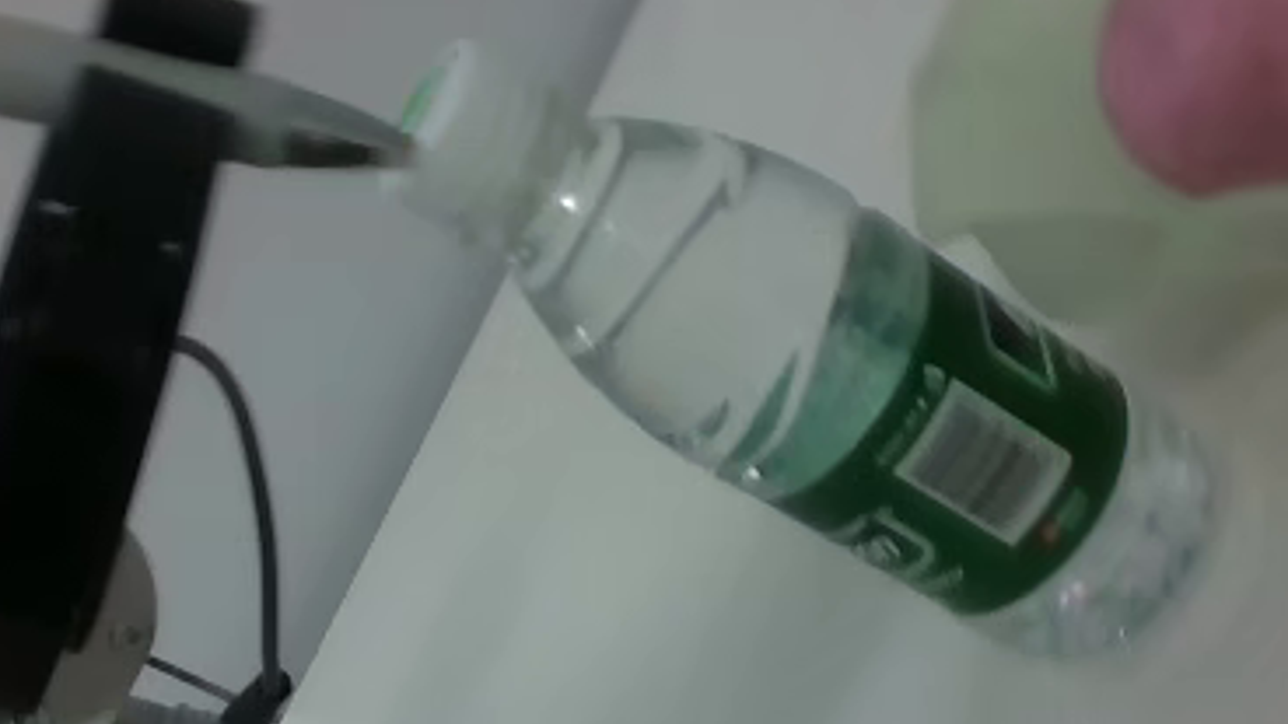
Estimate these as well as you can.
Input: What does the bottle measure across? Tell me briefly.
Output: Best guess: 57 millimetres.
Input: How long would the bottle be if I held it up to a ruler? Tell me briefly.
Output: close to 179 millimetres
